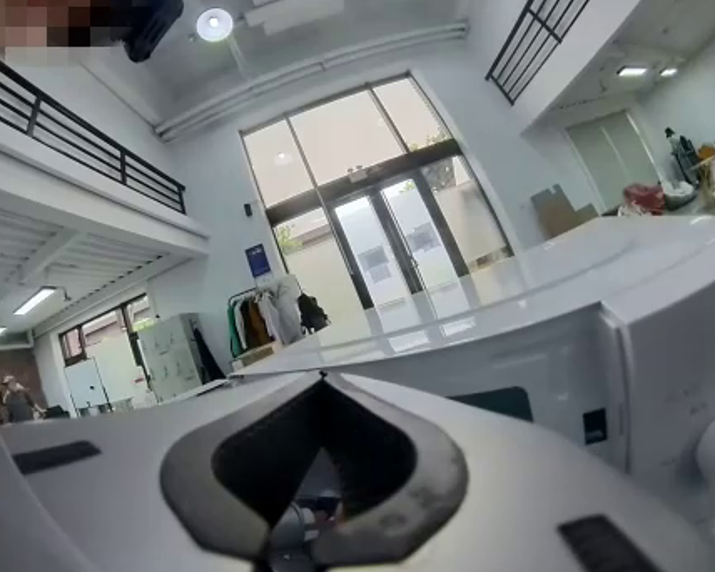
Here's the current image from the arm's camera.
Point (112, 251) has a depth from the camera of 2.33 m.
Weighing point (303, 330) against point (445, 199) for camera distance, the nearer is point (303, 330).
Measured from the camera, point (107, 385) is 3.21 m away.
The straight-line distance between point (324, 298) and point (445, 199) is 2.37 m.
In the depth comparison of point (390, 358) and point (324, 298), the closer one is point (390, 358).
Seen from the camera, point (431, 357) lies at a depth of 0.14 m.
